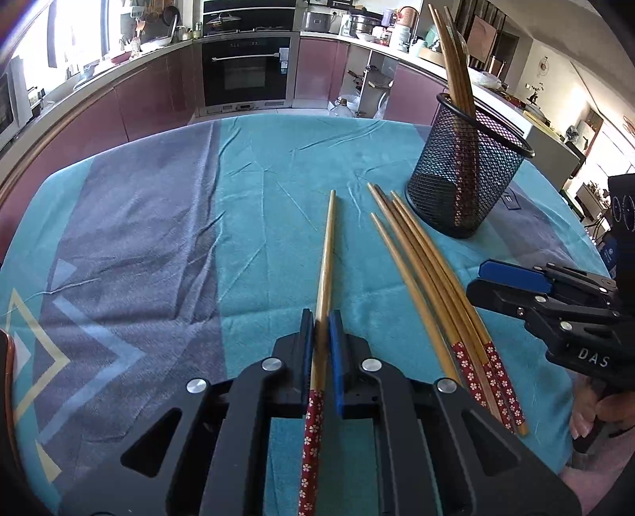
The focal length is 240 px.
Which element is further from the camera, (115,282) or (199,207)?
(199,207)

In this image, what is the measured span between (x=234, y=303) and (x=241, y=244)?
42 millimetres

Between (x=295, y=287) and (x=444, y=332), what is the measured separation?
0.095 m

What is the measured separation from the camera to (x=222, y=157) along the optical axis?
0.204m

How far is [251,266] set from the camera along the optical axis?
0.469 feet

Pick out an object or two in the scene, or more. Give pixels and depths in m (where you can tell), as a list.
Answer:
- oven [246,72]: 1.608 m
- black mesh holder [464,175]
- single chopstick [326,254]: 0.151 m

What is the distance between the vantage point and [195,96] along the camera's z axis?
1.615 m

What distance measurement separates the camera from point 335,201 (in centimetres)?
18.5

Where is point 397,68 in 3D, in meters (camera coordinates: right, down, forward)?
(0.410, -0.980, 0.950)

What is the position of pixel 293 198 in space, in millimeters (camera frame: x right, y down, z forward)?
(-20, -44, 183)

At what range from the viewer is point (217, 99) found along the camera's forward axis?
5.707ft

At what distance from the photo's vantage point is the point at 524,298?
0.098 m

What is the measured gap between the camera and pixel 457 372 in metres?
0.114

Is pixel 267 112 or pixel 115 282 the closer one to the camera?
pixel 115 282

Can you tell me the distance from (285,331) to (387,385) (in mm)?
69

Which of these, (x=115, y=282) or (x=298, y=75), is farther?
(x=298, y=75)

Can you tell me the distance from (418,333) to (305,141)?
0.687 ft

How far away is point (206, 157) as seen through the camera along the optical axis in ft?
0.660
